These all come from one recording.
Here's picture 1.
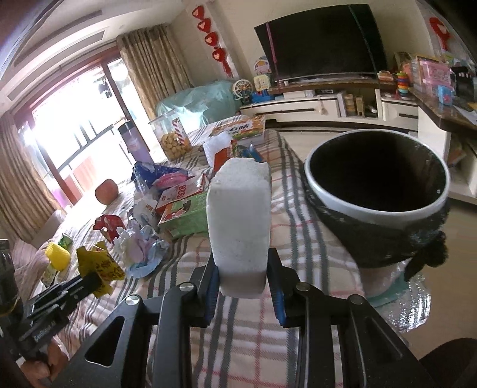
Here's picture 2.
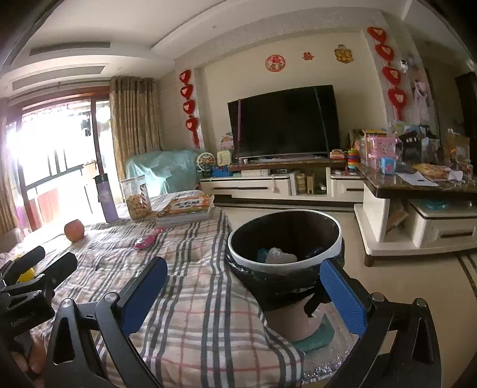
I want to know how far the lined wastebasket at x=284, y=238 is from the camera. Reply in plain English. Close to 0.40 m.
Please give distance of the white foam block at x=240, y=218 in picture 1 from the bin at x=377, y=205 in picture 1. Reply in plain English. Close to 0.31 m.
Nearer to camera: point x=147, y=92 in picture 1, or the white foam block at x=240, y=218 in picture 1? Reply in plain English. The white foam block at x=240, y=218 in picture 1 is in front.
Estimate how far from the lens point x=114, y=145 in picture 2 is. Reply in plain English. Approximately 2.08 m.
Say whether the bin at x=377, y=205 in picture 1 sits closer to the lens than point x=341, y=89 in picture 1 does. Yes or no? Yes
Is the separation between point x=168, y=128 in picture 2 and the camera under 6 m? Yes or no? Yes
